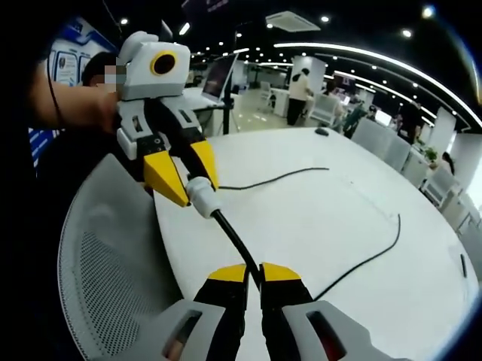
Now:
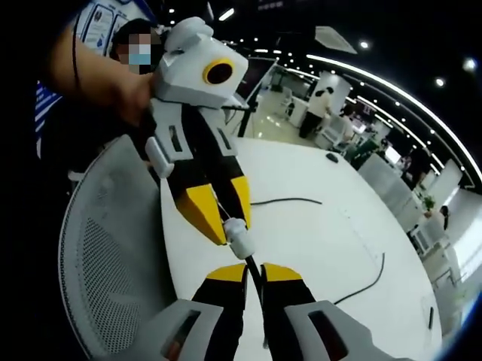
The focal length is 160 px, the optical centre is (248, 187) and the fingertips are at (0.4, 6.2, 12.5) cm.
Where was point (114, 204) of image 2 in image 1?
[109, 216]
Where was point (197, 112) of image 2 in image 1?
[159, 102]
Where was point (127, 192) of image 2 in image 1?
[120, 203]
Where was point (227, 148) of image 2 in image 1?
[188, 122]
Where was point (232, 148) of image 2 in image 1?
[193, 122]
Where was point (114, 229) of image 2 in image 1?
[112, 238]
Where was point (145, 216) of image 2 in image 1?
[143, 225]
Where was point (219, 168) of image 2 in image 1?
[182, 140]
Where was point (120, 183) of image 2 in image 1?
[113, 197]
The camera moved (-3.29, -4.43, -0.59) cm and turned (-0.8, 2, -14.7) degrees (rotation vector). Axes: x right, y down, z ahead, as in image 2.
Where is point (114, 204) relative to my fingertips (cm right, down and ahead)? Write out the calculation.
Same point in image 1: (109, 216)
Lens distortion: too large to triangulate
Estimated depth: about 18.9 cm
Right of the camera: about -21.4 cm
Down from the camera: about 2.7 cm
Offset = (right, down, depth) - fingertips = (-21.4, 2.7, 18.9) - (0.4, 6.2, 12.5) = (-21.8, -3.5, 6.4) cm
Between the fingers? no
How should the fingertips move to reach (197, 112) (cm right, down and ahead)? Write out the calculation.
Same point in image 1: (159, 102)
Lens distortion: too large to triangulate
Estimated depth: about 13.7 cm
Right of the camera: about -4.9 cm
Down from the camera: about -7.3 cm
Offset = (right, down, depth) - fingertips = (-4.9, -7.3, 13.7) - (0.4, 6.2, 12.5) = (-5.3, -13.5, 1.2) cm
Between the fingers? no
